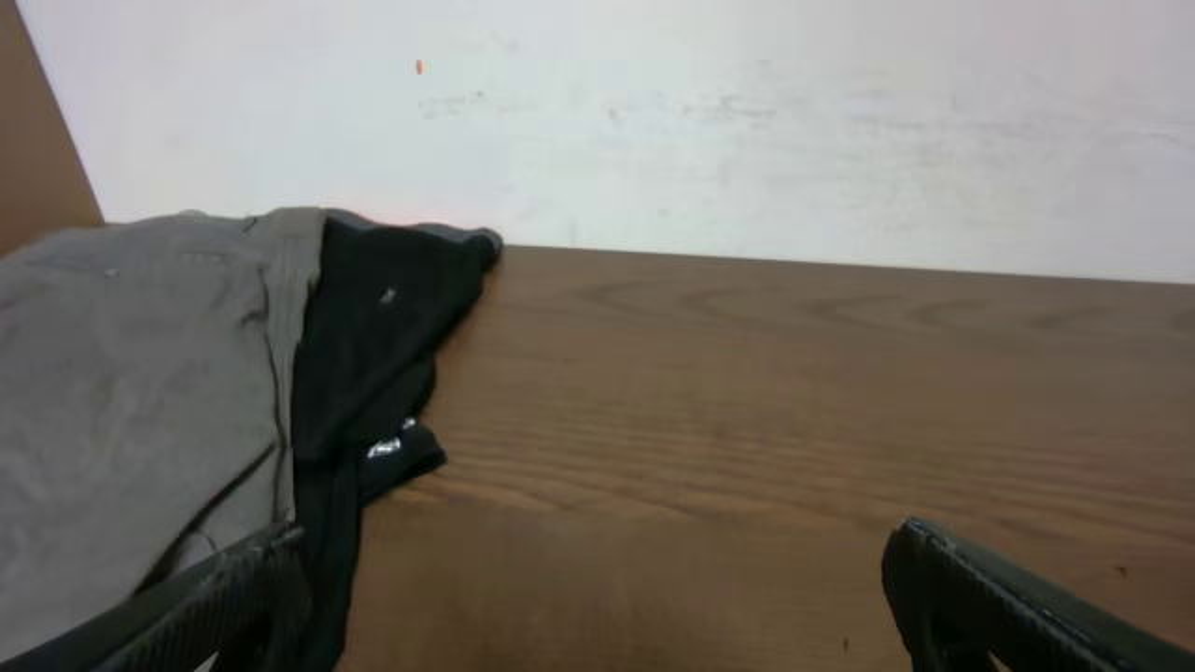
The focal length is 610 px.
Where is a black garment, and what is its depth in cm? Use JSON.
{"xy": [400, 273], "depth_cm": 49.0}
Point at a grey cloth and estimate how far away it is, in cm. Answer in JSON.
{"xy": [152, 307], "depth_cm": 38.4}
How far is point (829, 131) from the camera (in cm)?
55.0
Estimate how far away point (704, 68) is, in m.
0.527
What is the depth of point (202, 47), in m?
0.531
